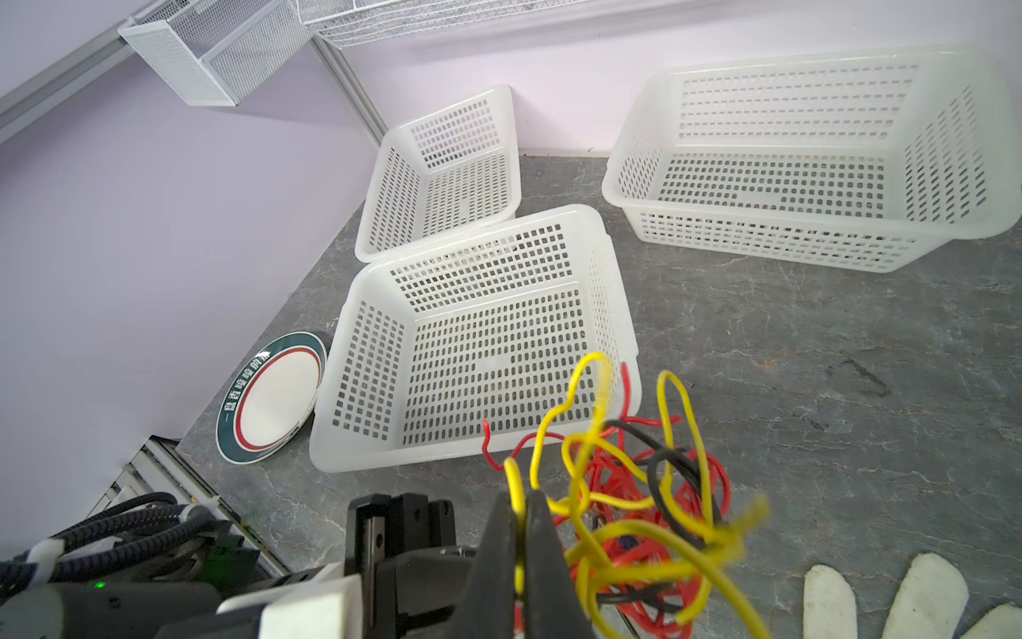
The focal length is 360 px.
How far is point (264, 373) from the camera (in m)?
0.601
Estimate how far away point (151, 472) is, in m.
0.573
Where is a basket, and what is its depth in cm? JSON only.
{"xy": [849, 161], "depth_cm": 47.0}
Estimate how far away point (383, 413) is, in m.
0.464
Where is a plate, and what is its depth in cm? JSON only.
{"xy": [268, 404], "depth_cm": 56.8}
